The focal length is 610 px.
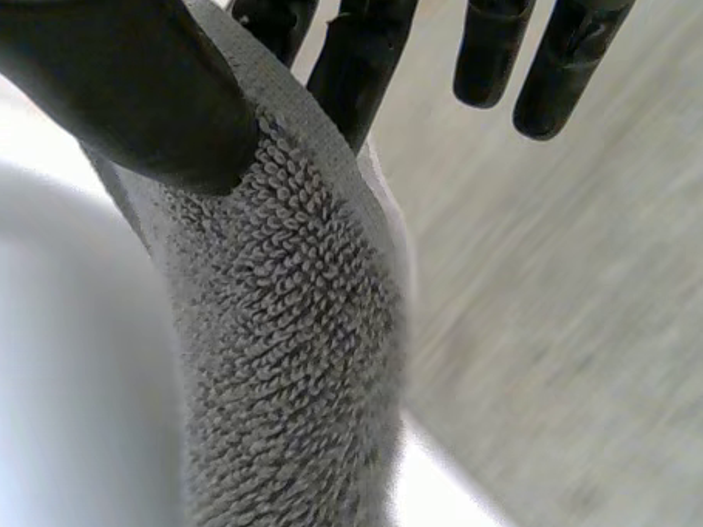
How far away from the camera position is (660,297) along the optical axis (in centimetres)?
56.7

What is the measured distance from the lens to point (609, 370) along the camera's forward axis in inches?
22.81

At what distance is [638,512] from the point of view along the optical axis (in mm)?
550

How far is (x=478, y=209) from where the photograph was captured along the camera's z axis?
0.669 meters

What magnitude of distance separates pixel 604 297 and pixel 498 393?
13.9 cm

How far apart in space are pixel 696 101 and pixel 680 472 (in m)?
0.330

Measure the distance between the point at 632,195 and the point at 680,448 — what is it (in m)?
0.229

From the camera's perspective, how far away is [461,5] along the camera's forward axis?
2.352 feet

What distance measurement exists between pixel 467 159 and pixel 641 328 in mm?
247

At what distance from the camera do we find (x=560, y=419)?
0.594 metres

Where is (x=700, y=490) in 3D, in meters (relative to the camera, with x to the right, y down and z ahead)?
(0.292, 0.191, 0.530)

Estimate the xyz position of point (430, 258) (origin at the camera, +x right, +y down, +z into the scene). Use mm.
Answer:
(87, -5, 689)

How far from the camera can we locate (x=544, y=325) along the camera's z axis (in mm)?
616

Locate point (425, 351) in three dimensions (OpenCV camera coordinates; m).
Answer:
(0.080, 0.097, 0.676)

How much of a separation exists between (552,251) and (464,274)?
0.093 m

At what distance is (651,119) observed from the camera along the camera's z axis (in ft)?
1.950

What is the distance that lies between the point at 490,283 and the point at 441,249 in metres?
0.068

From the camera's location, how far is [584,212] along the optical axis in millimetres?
612
